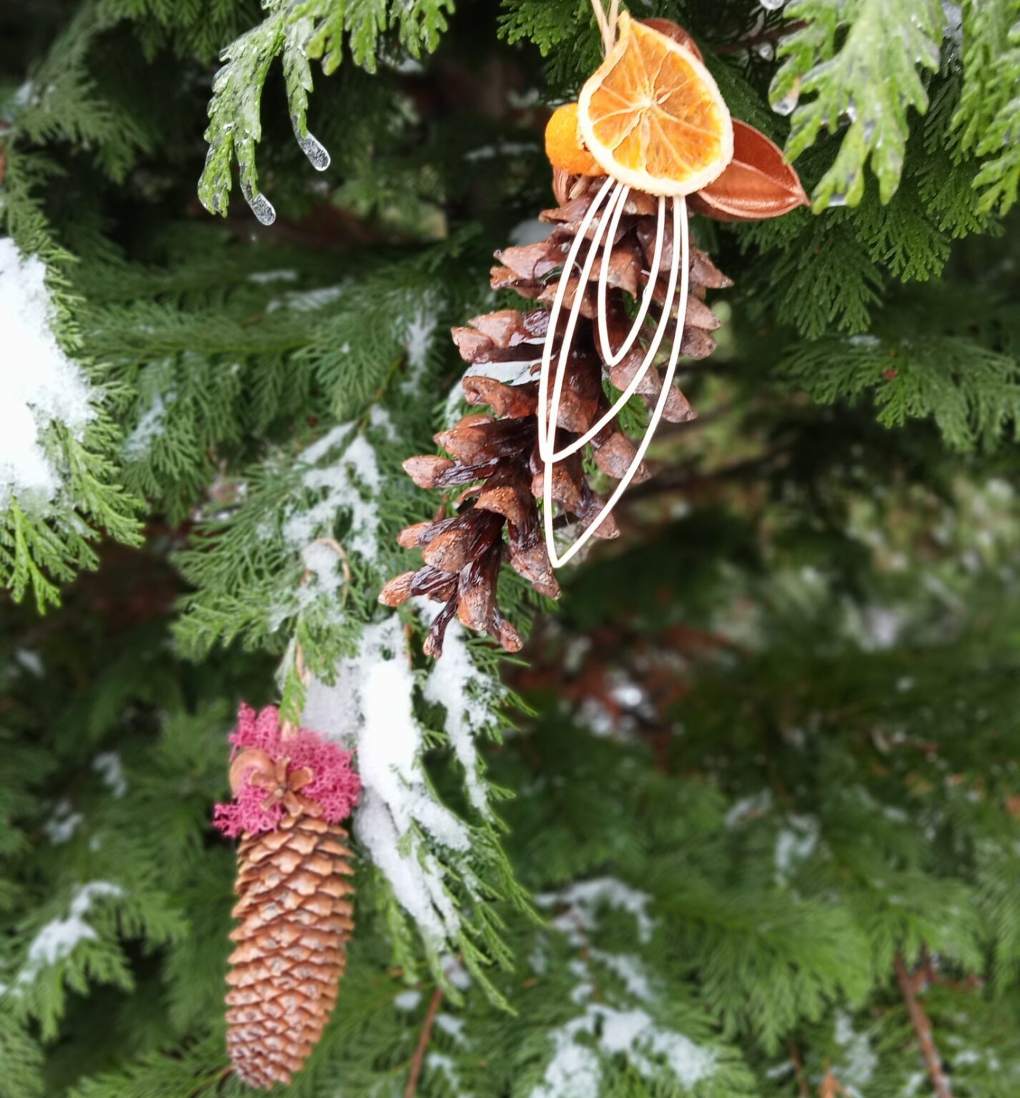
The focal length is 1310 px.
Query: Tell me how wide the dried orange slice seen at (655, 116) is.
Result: I'd estimate 5.4 centimeters.
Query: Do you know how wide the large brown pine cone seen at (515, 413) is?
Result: About 6.1 centimeters across.
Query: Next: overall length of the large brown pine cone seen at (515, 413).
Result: I'd guess 15.1 centimeters.
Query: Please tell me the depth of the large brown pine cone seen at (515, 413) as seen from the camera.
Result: I'd say 39.0 centimeters.
